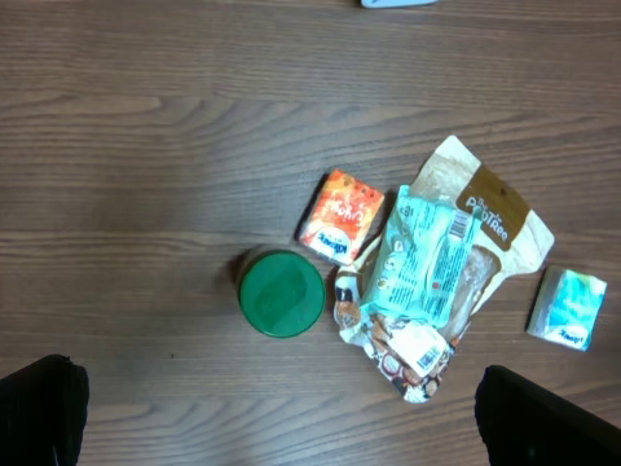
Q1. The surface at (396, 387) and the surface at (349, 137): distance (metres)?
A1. approx. 0.241m

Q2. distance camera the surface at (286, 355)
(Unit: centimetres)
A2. approx. 40.6cm

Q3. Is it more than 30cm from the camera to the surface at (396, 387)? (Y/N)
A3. Y

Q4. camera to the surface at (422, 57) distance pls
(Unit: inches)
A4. approx. 16.6in

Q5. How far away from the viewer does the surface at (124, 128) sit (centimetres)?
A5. approx. 36.6cm

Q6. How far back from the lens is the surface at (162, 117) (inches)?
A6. approx. 14.7in

